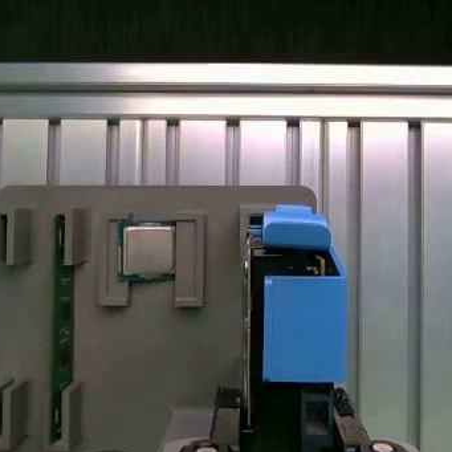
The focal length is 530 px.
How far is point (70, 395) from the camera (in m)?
0.314
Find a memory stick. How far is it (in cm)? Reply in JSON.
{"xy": [62, 328], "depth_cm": 32.2}
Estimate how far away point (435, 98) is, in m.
0.345
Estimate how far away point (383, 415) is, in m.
0.336
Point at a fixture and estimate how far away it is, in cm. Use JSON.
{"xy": [133, 393], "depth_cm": 33.0}
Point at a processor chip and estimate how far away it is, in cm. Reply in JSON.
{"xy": [147, 252], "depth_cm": 32.4}
